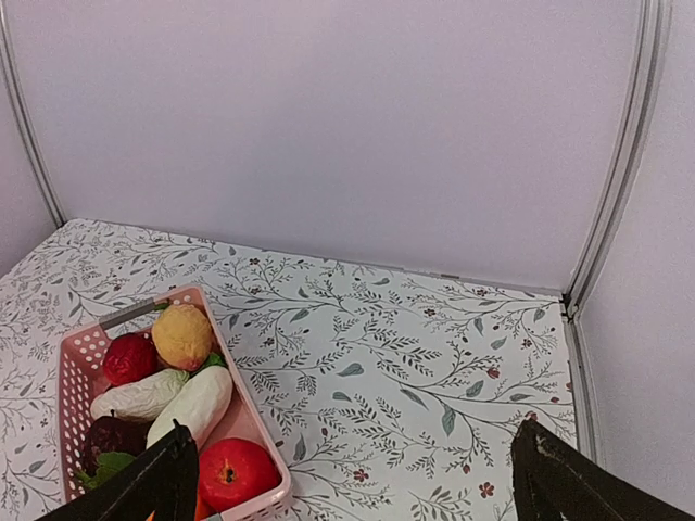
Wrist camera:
> Along the viewing direction, how far away is the surface at (491, 70)?
Depth: 15.3 inches.
> At what distance from the camera does the surface at (402, 382) appear?
The surface at (402, 382) sits about 16.3 inches away.
> How far into the scene is the surface at (46, 429), counting from the camera?
13.2 inches from the camera.
> depth from camera for the surface at (142, 481)
Approximately 2.5 inches.
> What is the depth value of the surface at (134, 145)?
23.6 inches, roughly.
